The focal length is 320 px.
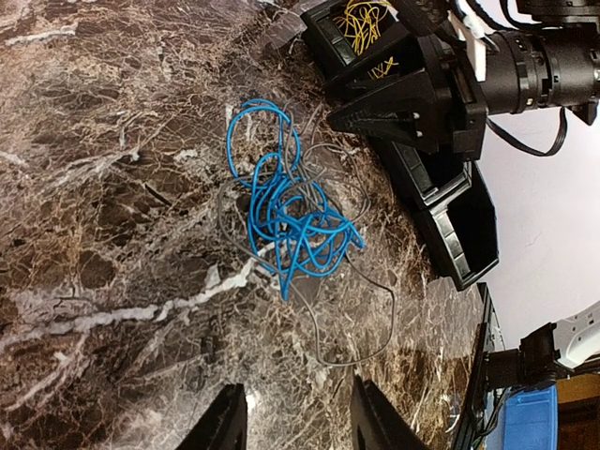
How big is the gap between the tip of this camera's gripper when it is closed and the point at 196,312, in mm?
73

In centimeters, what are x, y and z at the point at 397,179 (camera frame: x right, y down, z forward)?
(11.6, -5.1, 33.9)

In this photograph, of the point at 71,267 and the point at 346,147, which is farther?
the point at 346,147

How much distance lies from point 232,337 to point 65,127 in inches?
5.19

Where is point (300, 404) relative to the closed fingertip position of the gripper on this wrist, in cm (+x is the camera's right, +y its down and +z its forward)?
(0.2, 5.1, 7.8)

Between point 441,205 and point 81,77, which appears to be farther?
point 441,205

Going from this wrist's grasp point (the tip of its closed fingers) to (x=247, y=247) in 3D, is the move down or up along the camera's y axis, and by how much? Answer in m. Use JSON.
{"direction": "up", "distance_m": 0.042}

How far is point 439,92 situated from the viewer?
163 millimetres

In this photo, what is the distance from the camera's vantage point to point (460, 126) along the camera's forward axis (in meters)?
0.169

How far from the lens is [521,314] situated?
0.562 meters

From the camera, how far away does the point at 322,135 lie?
0.274m

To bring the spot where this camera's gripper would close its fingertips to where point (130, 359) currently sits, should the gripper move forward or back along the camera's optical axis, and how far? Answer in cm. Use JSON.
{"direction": "forward", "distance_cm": 2.3}

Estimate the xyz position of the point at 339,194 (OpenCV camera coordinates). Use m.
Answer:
(0.040, -0.027, 0.266)

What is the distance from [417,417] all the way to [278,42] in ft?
1.267

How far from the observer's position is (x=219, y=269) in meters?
0.163

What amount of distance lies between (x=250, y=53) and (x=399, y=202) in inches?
8.84

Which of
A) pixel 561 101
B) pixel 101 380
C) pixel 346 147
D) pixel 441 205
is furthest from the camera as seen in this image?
pixel 441 205

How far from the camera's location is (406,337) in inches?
10.94

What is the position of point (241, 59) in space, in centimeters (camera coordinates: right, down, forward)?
(-4.0, -13.0, 22.7)

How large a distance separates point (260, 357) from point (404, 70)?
0.212 m

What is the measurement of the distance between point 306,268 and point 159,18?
201 millimetres

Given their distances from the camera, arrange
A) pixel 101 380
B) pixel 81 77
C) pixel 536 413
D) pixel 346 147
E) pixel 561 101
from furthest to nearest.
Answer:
pixel 536 413 → pixel 346 147 → pixel 561 101 → pixel 81 77 → pixel 101 380

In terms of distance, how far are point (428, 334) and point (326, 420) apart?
18.6 cm

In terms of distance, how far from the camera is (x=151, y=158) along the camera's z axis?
0.151m

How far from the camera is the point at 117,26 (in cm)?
15.2

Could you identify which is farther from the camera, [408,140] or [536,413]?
[536,413]

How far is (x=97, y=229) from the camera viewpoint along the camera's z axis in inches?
4.80
